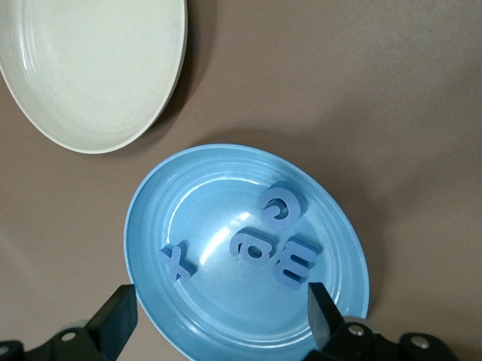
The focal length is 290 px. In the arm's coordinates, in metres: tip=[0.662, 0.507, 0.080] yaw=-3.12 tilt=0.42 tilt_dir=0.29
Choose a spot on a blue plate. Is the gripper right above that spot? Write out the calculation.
Blue plate: at (224, 300)
Going straight down, the gripper lands at: (261, 242)
Gap right in the picture ≈ -0.034 m
Gap up in the picture ≈ -0.062 m
Picture right, in the arm's axes = (cos(yaw), sin(yaw)) = (cos(-3.12), sin(-3.12)) = (-1.000, -0.022)
Picture up, in the arm's axes = (-sin(yaw), cos(yaw)) = (0.022, -1.000)
Move = gap right · picture right + gap up · picture up = -0.034 · (-1.000, -0.022) + (-0.062) · (0.022, -1.000) = (0.033, 0.063) m
Target = tip + move = (0.662, 0.507) + (0.033, 0.063) = (0.695, 0.570) m
Length of the move = √(0.033² + 0.063²) = 0.071 m
Lined up (within 0.02 m)? 0.071 ≥ 0.02, so no
